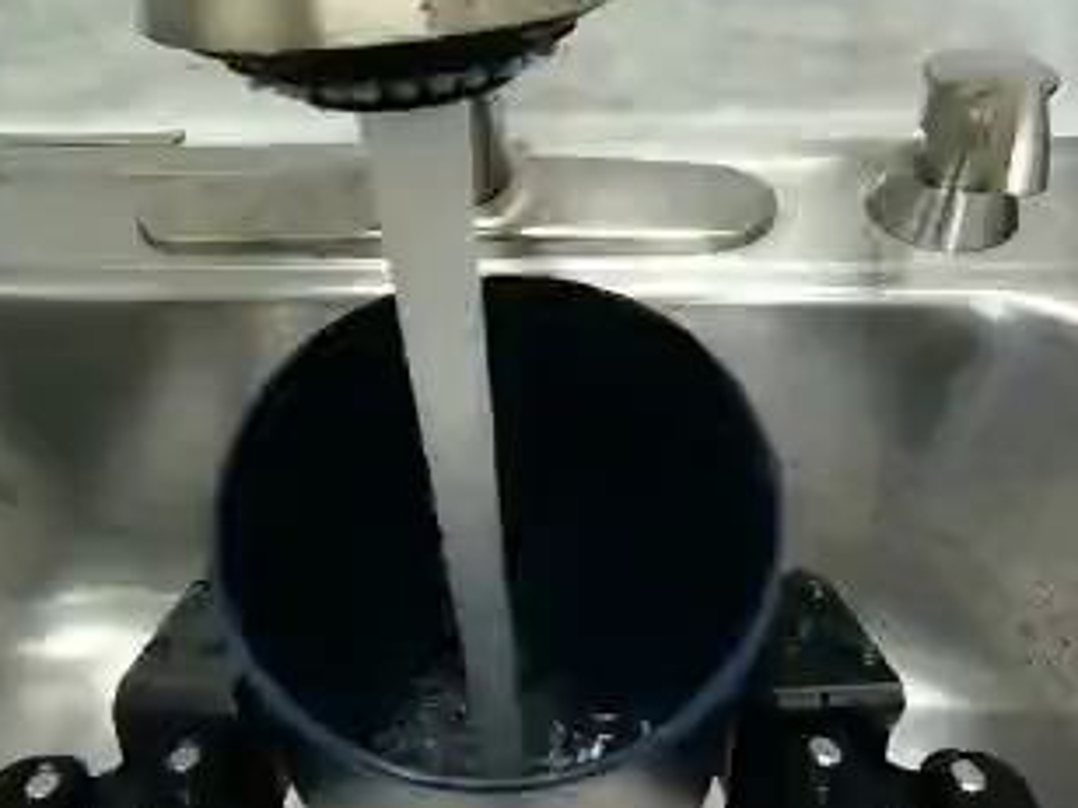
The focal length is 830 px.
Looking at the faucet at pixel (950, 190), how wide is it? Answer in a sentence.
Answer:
The true width of the faucet at pixel (950, 190) is 44 mm.
